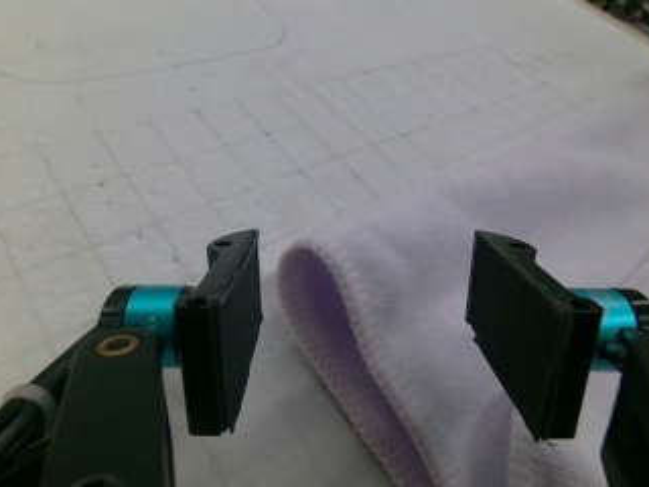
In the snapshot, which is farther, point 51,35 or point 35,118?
point 51,35

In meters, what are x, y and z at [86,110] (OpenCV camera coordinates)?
(-0.091, -0.050, 0.166)

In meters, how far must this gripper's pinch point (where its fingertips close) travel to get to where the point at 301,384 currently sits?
0.035

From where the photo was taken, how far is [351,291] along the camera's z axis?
98 mm

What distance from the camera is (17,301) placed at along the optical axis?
11.5 cm

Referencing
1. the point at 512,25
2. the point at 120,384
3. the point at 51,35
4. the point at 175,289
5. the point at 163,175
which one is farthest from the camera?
the point at 512,25

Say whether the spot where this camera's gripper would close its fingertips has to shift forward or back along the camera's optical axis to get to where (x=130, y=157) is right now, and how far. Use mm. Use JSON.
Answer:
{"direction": "forward", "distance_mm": 43}

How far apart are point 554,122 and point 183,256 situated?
223mm

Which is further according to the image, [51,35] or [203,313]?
[51,35]

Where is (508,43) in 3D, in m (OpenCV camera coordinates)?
(0.130, -0.141, 0.310)

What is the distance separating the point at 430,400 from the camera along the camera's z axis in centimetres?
9.7

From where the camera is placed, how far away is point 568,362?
70 millimetres

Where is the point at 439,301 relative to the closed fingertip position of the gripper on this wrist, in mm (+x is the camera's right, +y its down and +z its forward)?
(24, 9, 12)

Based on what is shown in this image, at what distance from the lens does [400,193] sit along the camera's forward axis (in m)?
0.180

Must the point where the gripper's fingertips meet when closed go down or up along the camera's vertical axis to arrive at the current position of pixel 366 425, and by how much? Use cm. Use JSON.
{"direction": "down", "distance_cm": 3.3}

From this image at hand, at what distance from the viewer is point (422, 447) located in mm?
91

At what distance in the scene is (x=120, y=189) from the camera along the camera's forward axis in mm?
146

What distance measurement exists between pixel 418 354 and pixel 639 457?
0.156 feet

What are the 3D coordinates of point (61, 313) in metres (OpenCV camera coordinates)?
(-0.070, 0.019, 0.116)

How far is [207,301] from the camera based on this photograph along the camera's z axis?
0.070 metres

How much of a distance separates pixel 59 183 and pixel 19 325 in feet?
0.168

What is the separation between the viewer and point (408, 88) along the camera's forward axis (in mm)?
235

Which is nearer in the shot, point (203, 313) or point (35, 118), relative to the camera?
point (203, 313)

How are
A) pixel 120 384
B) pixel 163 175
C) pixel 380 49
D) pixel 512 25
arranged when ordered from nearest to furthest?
1. pixel 120 384
2. pixel 163 175
3. pixel 380 49
4. pixel 512 25

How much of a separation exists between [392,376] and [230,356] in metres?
0.039

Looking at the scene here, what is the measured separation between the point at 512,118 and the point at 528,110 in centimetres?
1.9

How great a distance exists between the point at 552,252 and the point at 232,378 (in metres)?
0.153
